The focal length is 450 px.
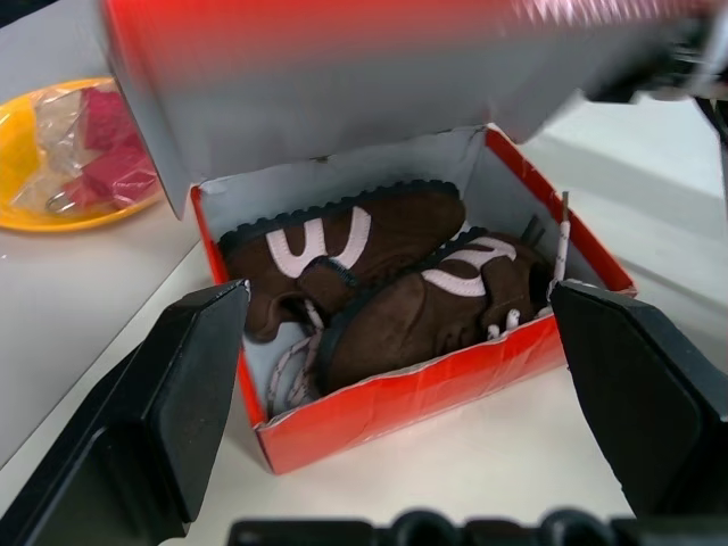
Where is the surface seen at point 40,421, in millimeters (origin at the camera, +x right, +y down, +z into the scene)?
(-187, 86, 257)

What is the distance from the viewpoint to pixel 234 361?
94mm

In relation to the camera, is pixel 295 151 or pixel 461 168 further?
pixel 461 168

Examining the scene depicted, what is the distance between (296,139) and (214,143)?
4.0 cm

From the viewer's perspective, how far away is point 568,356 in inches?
3.79

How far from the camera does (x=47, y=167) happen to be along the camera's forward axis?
0.361m

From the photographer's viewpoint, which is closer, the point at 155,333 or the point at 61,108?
the point at 155,333

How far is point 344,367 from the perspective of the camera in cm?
23.0

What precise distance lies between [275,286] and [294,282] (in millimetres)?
11

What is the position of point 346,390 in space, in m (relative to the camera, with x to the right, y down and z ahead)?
(-0.007, 0.048, 0.186)

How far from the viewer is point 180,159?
217mm

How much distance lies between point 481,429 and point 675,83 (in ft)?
0.672

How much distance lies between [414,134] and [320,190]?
72mm

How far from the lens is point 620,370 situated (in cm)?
7.7

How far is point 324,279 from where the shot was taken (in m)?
0.259

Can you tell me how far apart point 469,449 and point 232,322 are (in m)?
0.207

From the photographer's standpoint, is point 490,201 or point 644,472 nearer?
point 644,472

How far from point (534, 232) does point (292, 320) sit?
0.162 meters

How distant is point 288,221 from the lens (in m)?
0.275

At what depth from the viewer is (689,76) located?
7.96 inches

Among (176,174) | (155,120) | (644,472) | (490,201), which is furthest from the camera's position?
(490,201)

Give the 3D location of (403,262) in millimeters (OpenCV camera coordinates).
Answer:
(24, -7, 273)

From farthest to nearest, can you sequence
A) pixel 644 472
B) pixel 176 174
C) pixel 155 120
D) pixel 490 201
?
1. pixel 490 201
2. pixel 176 174
3. pixel 155 120
4. pixel 644 472
